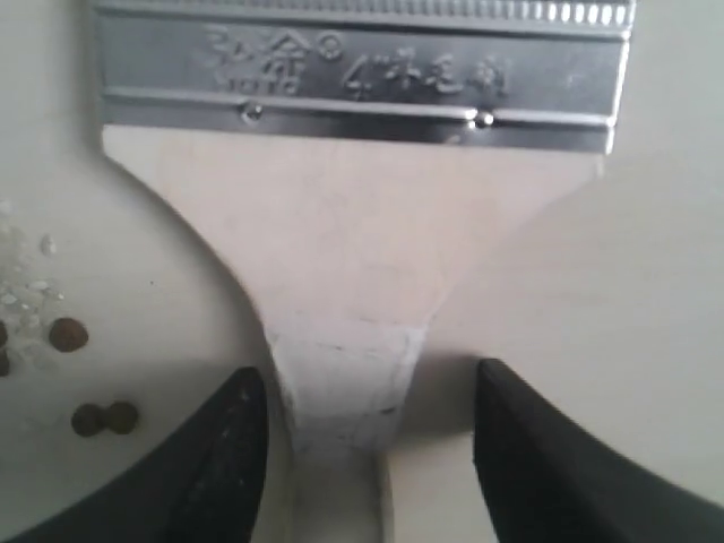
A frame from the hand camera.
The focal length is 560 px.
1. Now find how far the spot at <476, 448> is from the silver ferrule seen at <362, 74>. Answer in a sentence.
The distance from the silver ferrule seen at <362, 74> to the spot at <476, 448> is 7.8cm.
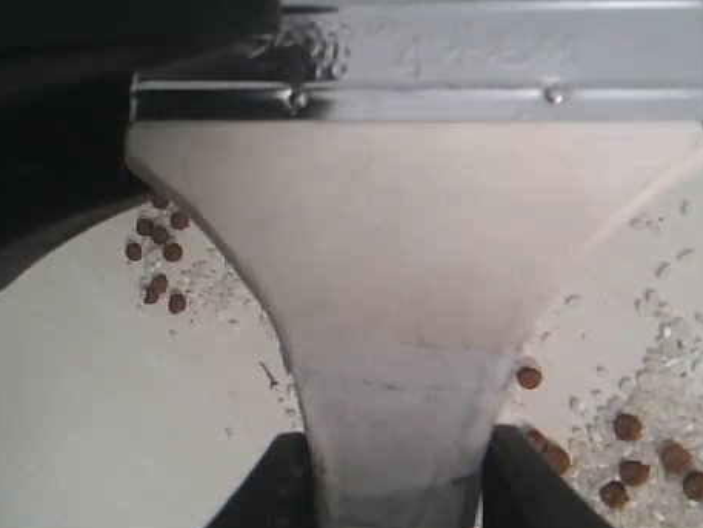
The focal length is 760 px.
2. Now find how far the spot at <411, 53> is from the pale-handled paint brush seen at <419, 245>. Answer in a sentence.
The distance from the pale-handled paint brush seen at <419, 245> to the spot at <411, 53> is 2.3cm.
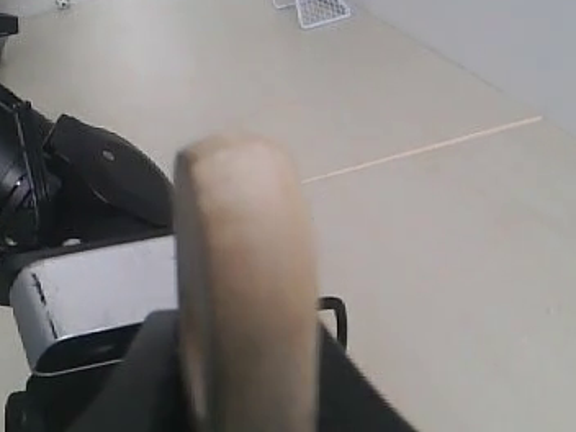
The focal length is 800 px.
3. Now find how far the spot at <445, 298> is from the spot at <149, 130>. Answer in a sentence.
The distance from the spot at <149, 130> to the spot at <445, 298> is 56.9cm.
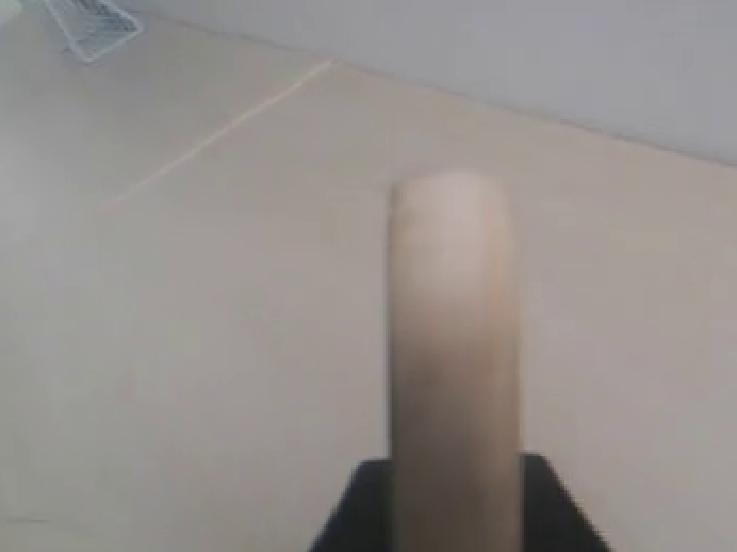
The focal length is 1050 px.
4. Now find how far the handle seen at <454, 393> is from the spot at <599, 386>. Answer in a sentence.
The distance from the spot at <599, 386> to the handle seen at <454, 393> is 33.6cm.
